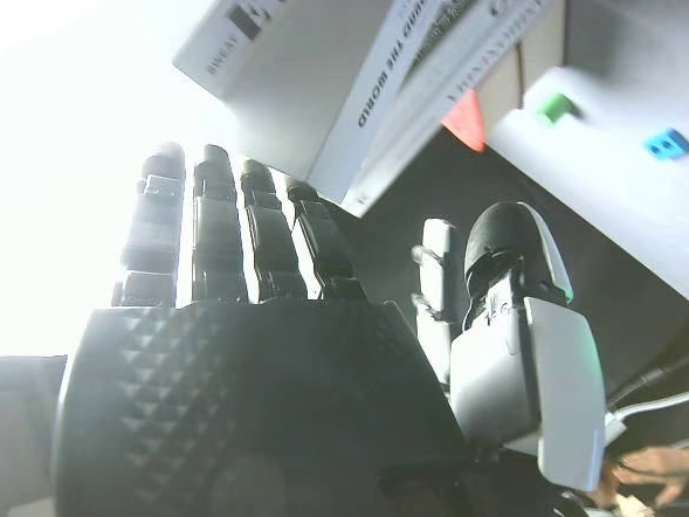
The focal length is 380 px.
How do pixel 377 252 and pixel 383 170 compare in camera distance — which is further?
pixel 377 252

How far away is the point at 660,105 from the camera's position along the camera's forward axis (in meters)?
0.300

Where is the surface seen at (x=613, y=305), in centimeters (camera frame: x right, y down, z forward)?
(59.5, 10.3, 78.9)

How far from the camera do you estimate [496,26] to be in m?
0.259

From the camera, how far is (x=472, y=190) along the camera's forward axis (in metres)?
0.810

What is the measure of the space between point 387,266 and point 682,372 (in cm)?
70.0

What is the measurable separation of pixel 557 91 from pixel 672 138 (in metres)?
0.127

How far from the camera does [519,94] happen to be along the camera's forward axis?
1.154 ft

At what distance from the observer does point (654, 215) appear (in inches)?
17.83

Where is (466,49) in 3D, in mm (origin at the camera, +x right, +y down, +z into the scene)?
(84, -145, 261)

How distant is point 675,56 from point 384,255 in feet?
2.096

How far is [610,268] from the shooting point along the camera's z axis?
78.4cm

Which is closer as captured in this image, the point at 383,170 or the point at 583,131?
the point at 383,170

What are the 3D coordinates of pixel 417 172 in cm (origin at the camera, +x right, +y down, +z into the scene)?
(15.8, -18.6, 81.9)

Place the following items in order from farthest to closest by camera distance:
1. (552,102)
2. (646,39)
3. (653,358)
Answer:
(653,358) > (552,102) > (646,39)

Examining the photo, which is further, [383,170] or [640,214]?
[640,214]

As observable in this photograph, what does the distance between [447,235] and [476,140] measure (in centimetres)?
9.8

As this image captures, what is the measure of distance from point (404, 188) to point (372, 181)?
535 millimetres

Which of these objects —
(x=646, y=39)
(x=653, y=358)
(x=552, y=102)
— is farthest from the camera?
(x=653, y=358)

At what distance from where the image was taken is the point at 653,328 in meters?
0.773

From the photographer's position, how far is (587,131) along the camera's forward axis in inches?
16.40

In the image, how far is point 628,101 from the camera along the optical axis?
326 millimetres

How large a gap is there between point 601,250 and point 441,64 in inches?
28.69
